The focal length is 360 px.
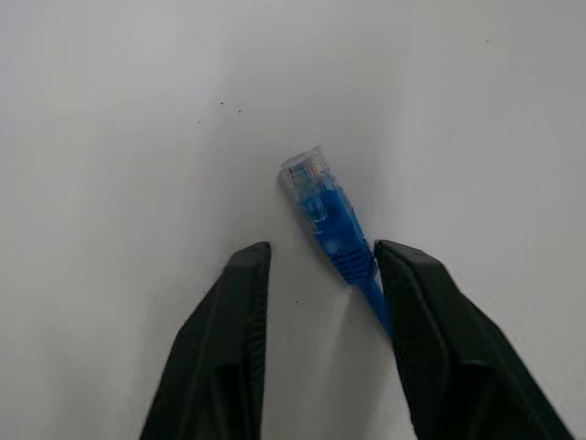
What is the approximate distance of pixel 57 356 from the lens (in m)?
0.106

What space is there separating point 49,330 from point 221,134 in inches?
3.01

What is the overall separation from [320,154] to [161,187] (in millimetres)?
46

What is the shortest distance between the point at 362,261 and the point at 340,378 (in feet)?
0.131

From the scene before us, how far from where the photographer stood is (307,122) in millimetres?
106

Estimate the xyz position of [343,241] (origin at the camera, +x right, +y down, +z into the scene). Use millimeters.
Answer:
(13, 6, 97)

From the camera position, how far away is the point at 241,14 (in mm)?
99

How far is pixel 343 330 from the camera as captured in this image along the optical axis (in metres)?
0.109

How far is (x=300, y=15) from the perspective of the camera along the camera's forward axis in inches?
3.99

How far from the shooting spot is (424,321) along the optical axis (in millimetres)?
66

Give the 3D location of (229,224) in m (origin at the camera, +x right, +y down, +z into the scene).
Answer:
(-0.019, 0.002, 0.108)

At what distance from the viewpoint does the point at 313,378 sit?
108 millimetres

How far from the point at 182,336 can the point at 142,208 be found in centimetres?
5.1

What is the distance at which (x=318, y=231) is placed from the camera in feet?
0.328

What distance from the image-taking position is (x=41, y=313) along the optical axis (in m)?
0.103

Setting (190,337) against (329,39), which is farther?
(329,39)

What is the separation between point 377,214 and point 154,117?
0.232 feet

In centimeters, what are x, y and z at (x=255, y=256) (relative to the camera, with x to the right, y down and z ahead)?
(-0.8, 0.9, 8.4)

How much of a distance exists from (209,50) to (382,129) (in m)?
0.054

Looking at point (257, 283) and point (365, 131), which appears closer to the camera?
point (257, 283)

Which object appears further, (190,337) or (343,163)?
(343,163)
